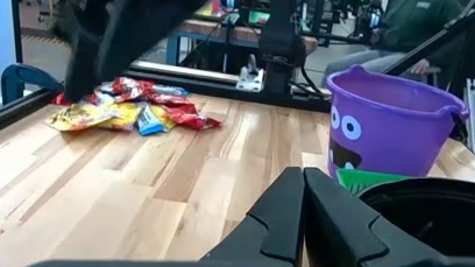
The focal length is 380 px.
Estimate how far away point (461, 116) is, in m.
0.41
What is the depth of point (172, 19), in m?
0.24
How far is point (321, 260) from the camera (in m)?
0.08
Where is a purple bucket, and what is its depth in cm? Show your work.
Position in the image: (391, 112)
Edge pixels: (331, 123), (455, 121)
Size in pixels = √((455 - 331)² + (123 - 121)²) = 124 px
Real size ≈ 13.1 cm
Depth = focal length × real size / size in pixels = 380 × 13.1 / 124 = 40.1 cm
